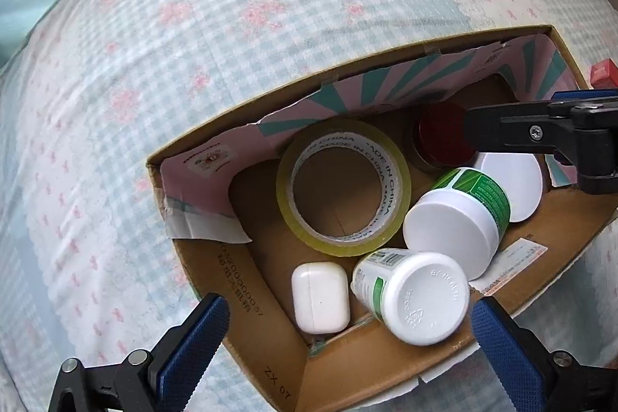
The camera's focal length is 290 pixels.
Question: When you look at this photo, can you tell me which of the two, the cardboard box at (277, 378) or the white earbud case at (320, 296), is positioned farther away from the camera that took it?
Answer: That's the white earbud case.

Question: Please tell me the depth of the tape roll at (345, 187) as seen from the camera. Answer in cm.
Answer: Maybe 23.3 centimeters.

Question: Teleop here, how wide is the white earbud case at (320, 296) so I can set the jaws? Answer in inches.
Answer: roughly 1.7 inches

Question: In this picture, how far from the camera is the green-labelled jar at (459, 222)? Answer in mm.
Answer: It's roughly 170 millimeters from the lens.

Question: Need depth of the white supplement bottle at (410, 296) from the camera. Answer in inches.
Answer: Around 5.3 inches.

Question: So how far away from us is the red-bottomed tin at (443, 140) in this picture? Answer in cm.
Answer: Roughly 20.6 centimeters.

